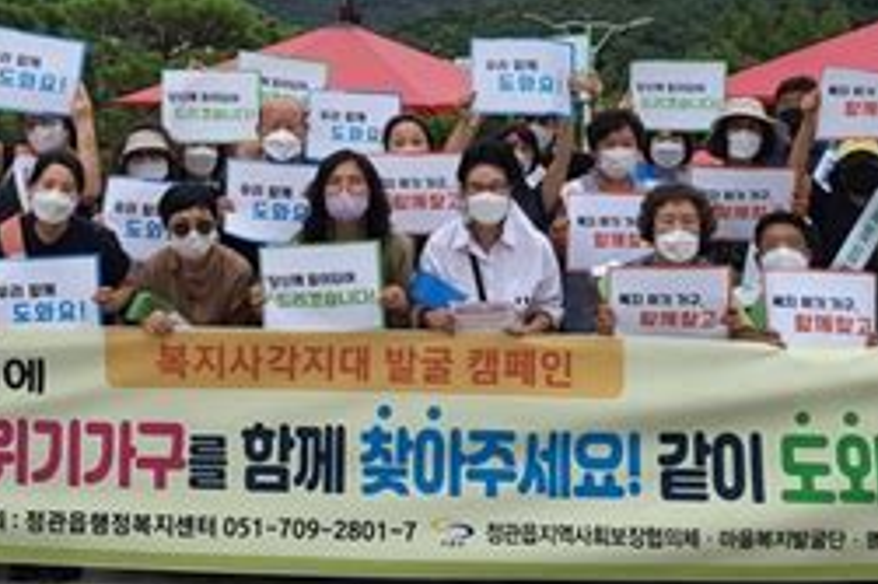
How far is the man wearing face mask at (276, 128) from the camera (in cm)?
609.4
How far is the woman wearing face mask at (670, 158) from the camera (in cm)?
634.8
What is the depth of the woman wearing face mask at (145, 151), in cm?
582.0
